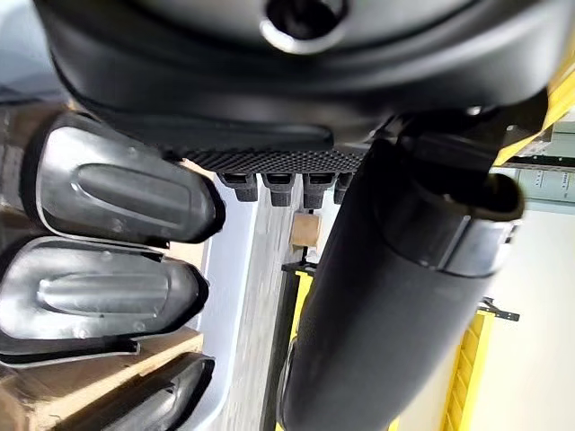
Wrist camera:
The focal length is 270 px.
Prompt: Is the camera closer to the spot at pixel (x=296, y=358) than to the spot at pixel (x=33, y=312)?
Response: yep

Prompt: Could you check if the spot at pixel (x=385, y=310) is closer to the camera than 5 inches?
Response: yep

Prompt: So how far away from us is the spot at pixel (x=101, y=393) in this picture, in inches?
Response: 13.0

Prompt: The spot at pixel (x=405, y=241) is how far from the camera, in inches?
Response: 2.3

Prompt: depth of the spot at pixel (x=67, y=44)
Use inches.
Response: 1.7

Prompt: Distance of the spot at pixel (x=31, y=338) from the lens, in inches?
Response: 11.1

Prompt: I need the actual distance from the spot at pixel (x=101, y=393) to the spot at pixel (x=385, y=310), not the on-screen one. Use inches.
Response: 16.4

